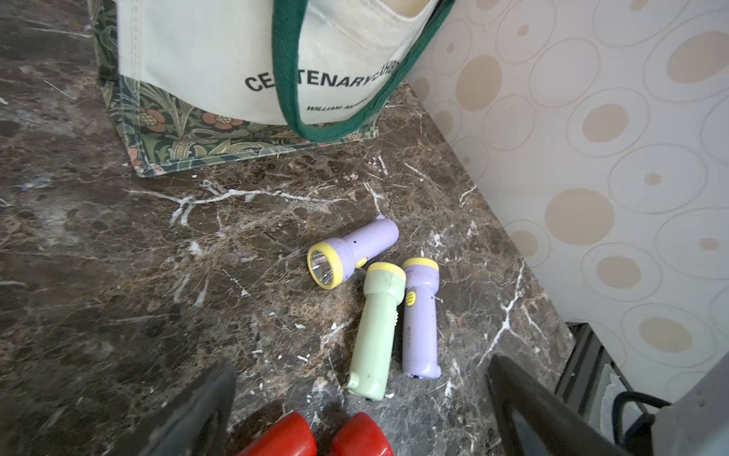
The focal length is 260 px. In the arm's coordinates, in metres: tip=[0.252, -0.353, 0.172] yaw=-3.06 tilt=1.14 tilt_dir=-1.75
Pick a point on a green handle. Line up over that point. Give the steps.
Green handle: pixel (284, 46)
Going straight down, the gripper lands at: (268, 396)
Gap right in the image ≈ -0.058 m (as if seen from straight overhead; perspective puts the point's pixel right of the landing spot)
Gap up in the image ≈ 0.161 m
Image right, in the arm's axes = (cos(yaw), sin(yaw)) = (cos(-3.06), sin(-3.06)) = (-0.997, -0.082)
Image up, in the arm's axes = (-sin(yaw), cos(yaw)) = (0.082, -0.997)
Move = gap right × image right + gap up × image up = -0.058 × (-0.997, -0.082) + 0.161 × (0.082, -0.997) = (0.071, -0.156) m
New position = tip + move = (0.252, -0.353) + (0.071, -0.156) = (0.323, -0.509) m
Distance to move = √(0.071² + (-0.156)²) = 0.171 m
Lined up to begin with (within 0.02 m)? 0.171 ≥ 0.02, so no
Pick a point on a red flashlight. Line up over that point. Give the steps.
Red flashlight: pixel (360, 439)
Going straight down, the gripper lands at: (268, 396)
Gap right in the image ≈ 0.066 m
Gap up in the image ≈ -0.026 m
Image right, in the arm's axes = (cos(yaw), sin(yaw)) = (cos(-3.06), sin(-3.06)) = (-0.997, -0.082)
Image up, in the arm's axes = (-sin(yaw), cos(yaw)) = (0.082, -0.997)
Move = gap right × image right + gap up × image up = 0.066 × (-0.997, -0.082) + (-0.026) × (0.082, -0.997) = (-0.068, 0.021) m
New position = tip + move = (0.252, -0.353) + (-0.068, 0.021) = (0.184, -0.332) m
Distance to move = √((-0.068)² + 0.021²) = 0.071 m
Lined up to begin with (within 0.02 m)? 0.071 ≥ 0.02, so no
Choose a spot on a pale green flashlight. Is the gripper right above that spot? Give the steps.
Pale green flashlight: pixel (368, 368)
Going straight down, the gripper lands at: (268, 396)
Gap right in the image ≈ 0.076 m
Gap up in the image ≈ 0.021 m
Image right, in the arm's axes = (cos(yaw), sin(yaw)) = (cos(-3.06), sin(-3.06)) = (-0.997, -0.082)
Image up, in the arm's axes = (-sin(yaw), cos(yaw)) = (0.082, -0.997)
Move = gap right × image right + gap up × image up = 0.076 × (-0.997, -0.082) + 0.021 × (0.082, -0.997) = (-0.074, -0.027) m
New position = tip + move = (0.252, -0.353) + (-0.074, -0.027) = (0.178, -0.380) m
Distance to move = √((-0.074)² + (-0.027)²) = 0.079 m
Lined up (within 0.02 m)? 0.079 ≥ 0.02, so no
